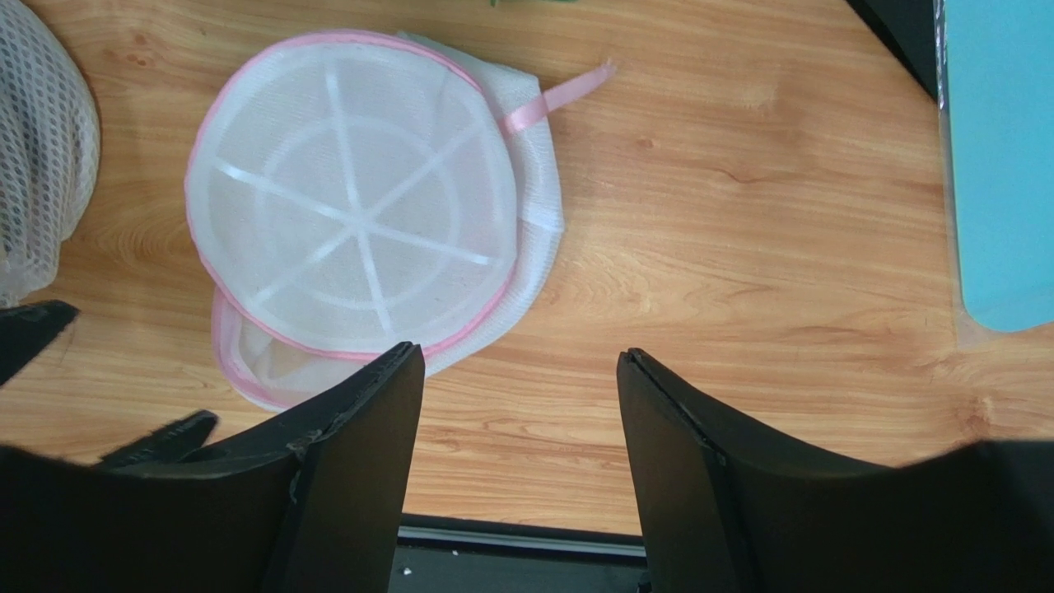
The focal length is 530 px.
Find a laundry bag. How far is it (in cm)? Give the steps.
Pixel: (375, 215)
Opposite edges: (187, 198), (555, 255)
Span in pixels = √((555 − 187)² + (255 − 198)²) = 372 px
Physical span ≈ 17.6 cm
Distance from the camera = focal length × physical span ÷ span in pixels = 530 × 17.6 ÷ 372 = 25.1 cm
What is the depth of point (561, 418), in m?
0.345
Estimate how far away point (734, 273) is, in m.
0.319
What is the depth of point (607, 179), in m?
0.302
